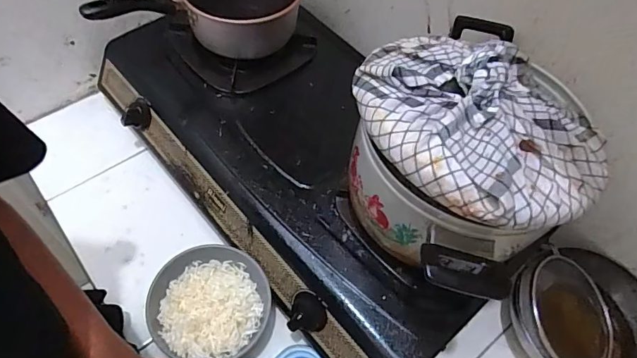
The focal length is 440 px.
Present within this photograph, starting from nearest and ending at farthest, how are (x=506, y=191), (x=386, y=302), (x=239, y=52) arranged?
(x=506, y=191) → (x=386, y=302) → (x=239, y=52)

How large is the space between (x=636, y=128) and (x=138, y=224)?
2.272 feet

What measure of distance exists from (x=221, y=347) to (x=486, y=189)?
0.385m

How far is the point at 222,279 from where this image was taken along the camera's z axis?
60.4 centimetres

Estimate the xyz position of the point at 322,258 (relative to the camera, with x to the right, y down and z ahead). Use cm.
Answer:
(0.4, 10.4, 56.5)

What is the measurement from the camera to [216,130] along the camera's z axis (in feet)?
2.142

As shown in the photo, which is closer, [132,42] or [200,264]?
[200,264]

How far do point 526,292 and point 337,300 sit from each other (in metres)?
0.258

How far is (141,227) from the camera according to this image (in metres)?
0.683

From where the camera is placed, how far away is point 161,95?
0.690m

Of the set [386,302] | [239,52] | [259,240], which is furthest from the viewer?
[239,52]

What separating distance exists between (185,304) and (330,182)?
25.9cm

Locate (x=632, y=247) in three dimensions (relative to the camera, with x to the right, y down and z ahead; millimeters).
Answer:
(417, 92, 606)

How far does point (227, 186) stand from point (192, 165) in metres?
0.080

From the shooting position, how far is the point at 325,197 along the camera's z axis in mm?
610

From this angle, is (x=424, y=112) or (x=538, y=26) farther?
(x=538, y=26)

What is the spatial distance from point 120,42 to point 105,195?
0.262 metres

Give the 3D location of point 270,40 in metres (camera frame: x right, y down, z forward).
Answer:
(-0.074, -0.212, 0.672)

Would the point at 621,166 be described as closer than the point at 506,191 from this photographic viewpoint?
No

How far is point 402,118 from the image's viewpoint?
38.7 centimetres

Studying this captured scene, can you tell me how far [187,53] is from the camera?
2.335ft

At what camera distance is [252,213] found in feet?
1.980

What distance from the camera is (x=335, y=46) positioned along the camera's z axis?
75.6 centimetres
